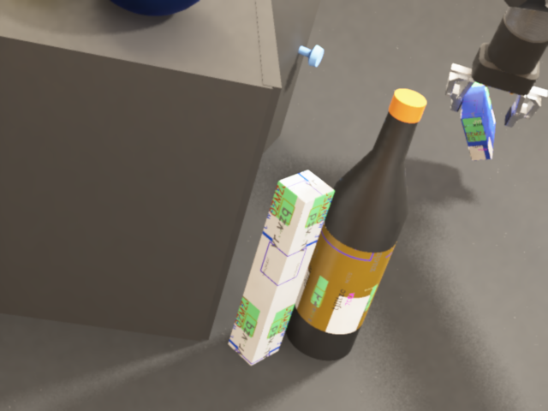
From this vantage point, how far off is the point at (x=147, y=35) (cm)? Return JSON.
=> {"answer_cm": 80.4}
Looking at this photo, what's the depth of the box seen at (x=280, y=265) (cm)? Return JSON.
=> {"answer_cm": 87.1}
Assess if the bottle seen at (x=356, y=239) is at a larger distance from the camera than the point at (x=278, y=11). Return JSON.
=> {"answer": false}
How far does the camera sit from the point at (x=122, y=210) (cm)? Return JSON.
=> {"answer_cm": 85.0}
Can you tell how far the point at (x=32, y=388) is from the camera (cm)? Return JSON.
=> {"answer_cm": 85.4}
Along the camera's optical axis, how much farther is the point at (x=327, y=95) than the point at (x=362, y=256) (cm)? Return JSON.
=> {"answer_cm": 55.5}
